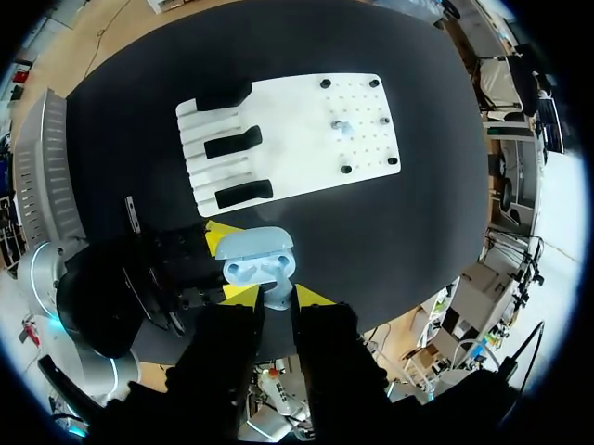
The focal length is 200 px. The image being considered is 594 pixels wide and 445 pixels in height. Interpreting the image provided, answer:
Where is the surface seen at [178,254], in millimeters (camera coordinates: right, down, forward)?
(-77, 28, 126)

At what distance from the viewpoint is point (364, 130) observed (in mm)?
237

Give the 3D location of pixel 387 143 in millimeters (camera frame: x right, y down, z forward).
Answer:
(150, -107, 245)

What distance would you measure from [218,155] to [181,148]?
6.4cm

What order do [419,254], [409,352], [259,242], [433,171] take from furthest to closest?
1. [409,352]
2. [419,254]
3. [433,171]
4. [259,242]

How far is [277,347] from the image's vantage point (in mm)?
323

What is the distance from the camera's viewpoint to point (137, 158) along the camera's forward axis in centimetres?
21.1

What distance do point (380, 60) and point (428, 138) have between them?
0.155 m

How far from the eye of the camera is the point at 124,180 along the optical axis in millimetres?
215

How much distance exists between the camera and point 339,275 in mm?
296

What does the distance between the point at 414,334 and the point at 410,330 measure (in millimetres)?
79

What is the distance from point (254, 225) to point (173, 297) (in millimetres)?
146

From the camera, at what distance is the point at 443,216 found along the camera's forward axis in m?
0.300

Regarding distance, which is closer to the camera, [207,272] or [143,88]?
[207,272]

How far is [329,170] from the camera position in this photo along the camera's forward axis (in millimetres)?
246

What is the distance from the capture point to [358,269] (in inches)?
11.72

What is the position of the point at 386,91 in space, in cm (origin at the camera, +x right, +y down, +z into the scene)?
(15.6, -19.3, 22.7)

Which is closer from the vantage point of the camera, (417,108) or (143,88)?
(143,88)

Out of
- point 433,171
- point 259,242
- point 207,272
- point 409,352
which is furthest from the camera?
point 409,352

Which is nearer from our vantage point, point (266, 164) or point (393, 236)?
point (266, 164)

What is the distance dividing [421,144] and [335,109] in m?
0.168

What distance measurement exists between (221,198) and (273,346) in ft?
0.973

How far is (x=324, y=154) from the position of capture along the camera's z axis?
0.788ft
